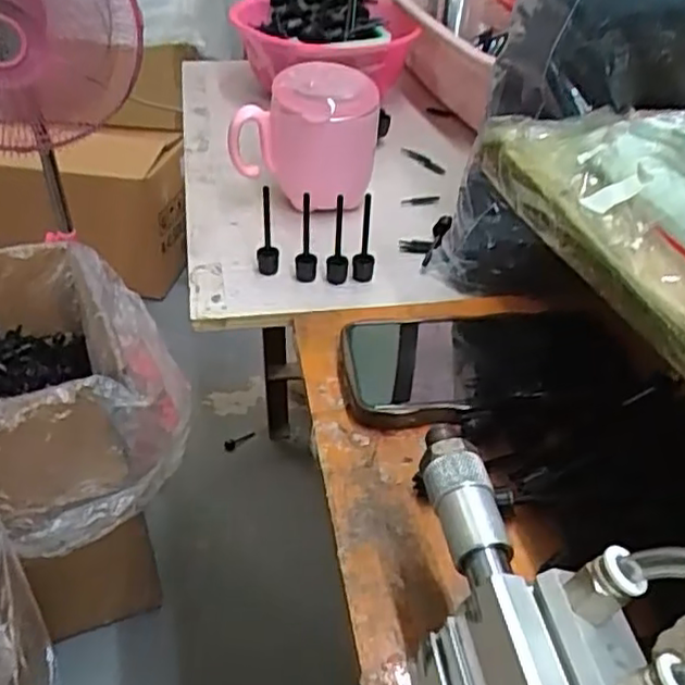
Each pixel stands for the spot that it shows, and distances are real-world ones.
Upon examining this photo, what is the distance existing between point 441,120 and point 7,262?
25.02 inches

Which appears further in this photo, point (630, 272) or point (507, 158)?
point (507, 158)

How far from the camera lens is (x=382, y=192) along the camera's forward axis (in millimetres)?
575

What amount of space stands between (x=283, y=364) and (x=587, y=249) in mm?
1023

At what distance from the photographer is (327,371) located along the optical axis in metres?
0.424

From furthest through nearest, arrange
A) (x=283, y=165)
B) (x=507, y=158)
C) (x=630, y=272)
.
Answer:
1. (x=283, y=165)
2. (x=507, y=158)
3. (x=630, y=272)

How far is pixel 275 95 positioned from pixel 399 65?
23.3 cm

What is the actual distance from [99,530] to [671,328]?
722 millimetres

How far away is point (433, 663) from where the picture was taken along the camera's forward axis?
0.226 meters

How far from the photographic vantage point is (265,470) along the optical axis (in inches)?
51.68

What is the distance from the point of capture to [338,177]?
1.797 feet

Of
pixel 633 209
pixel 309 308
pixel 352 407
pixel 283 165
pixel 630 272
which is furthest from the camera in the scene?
pixel 283 165

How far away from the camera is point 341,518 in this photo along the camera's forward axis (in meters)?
0.344

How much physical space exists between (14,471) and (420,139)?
1.765ft

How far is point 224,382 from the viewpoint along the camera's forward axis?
152.6 centimetres

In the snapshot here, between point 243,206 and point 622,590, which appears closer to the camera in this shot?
point 622,590

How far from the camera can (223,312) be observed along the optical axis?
47.0 centimetres

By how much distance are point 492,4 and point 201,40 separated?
86.5 cm

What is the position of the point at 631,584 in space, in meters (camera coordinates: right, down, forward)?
(0.079, 0.067, 0.200)

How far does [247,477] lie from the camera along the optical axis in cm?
131.2

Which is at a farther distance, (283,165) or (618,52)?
(283,165)

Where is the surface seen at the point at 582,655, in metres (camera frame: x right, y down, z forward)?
(0.065, 0.084, 0.196)

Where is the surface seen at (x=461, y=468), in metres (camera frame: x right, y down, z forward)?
(0.045, 0.047, 0.273)
